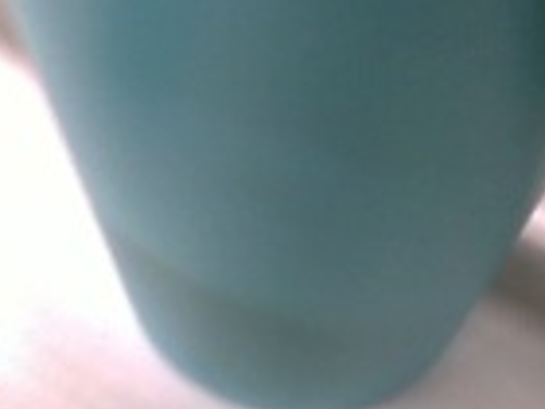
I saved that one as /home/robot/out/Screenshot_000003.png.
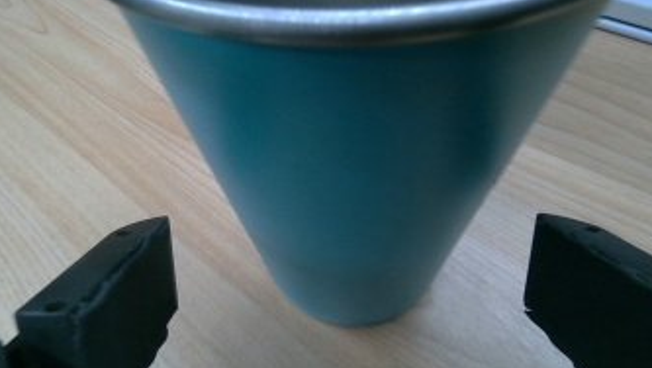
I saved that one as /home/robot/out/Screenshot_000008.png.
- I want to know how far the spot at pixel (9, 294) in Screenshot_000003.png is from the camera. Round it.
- 15 cm
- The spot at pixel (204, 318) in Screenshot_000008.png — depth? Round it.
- 15 cm
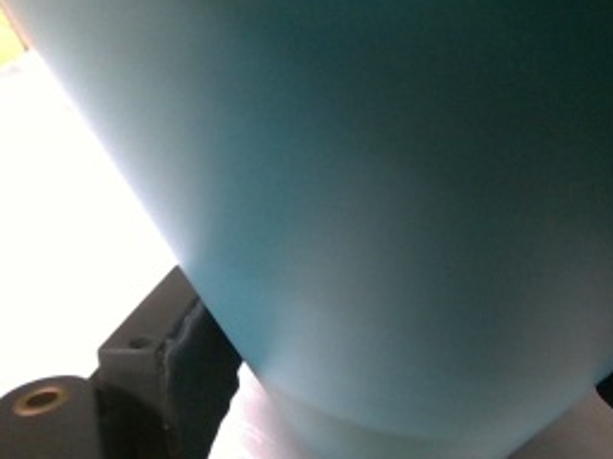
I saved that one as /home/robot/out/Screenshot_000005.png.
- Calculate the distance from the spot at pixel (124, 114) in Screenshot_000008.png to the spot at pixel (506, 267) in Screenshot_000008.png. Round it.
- 19 cm
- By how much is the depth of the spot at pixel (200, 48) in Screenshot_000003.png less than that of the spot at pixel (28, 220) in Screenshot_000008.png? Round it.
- 11 cm
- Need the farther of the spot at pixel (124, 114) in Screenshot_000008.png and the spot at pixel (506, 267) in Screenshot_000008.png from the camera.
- the spot at pixel (124, 114) in Screenshot_000008.png
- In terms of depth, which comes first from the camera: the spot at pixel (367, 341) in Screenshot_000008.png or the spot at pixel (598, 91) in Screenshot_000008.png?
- the spot at pixel (367, 341) in Screenshot_000008.png
